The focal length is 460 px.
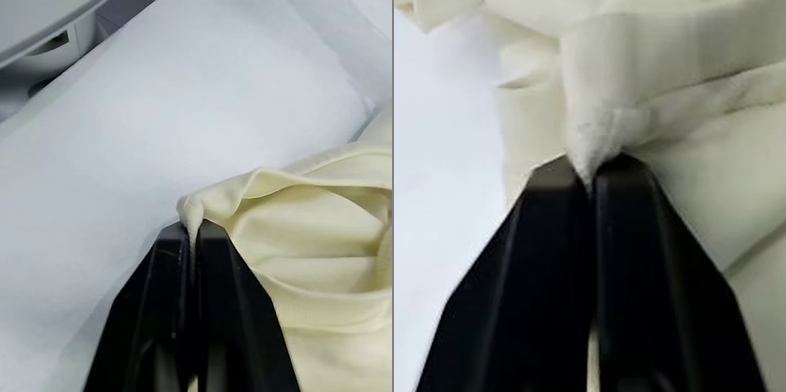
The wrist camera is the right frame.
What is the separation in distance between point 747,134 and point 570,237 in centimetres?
4.3

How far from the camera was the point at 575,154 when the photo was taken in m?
0.079

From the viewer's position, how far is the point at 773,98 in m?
0.085

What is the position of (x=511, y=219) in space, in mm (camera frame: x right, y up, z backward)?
(-12, -3, -71)

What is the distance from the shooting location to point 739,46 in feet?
0.281

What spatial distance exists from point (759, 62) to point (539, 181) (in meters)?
0.049

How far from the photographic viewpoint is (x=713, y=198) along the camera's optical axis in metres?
0.088

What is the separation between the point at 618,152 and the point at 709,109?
0.022 metres

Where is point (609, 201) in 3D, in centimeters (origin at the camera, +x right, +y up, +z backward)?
(0.3, -0.1, -7.0)

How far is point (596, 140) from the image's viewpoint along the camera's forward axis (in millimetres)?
80

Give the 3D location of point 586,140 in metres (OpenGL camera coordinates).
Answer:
(-0.001, 0.010, -0.080)

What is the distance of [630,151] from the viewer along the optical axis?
0.292 ft

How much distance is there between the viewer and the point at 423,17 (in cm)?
14.4

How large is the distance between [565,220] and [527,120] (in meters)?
0.057

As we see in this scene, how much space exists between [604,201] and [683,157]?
2.8cm

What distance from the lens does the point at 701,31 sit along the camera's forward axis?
0.085 metres

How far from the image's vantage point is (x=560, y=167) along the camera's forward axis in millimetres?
76

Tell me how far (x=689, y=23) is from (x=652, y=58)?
0.010m
